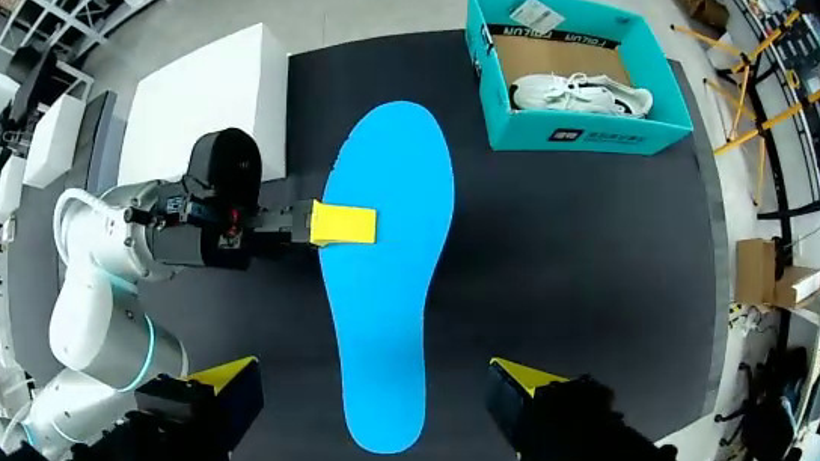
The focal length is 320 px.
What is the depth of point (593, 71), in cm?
49.8
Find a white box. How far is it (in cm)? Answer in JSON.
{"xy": [226, 85], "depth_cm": 48.0}
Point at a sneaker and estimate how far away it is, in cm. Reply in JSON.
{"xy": [599, 95], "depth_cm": 40.6}
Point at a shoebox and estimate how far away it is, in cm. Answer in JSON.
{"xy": [525, 32], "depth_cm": 50.9}
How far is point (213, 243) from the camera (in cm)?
20.1
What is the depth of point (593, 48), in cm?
49.6
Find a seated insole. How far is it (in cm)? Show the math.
Position in the image: (394, 170)
Edge pixels: (323, 274), (430, 280)
Apparent size = sqrt((430 - 323)^2 + (280 - 274)^2) = 107 px
True size: about 7.0 cm
Distance from the camera = focal length * true size / apparent size = 320 * 7.0 / 107 = 20.9 cm
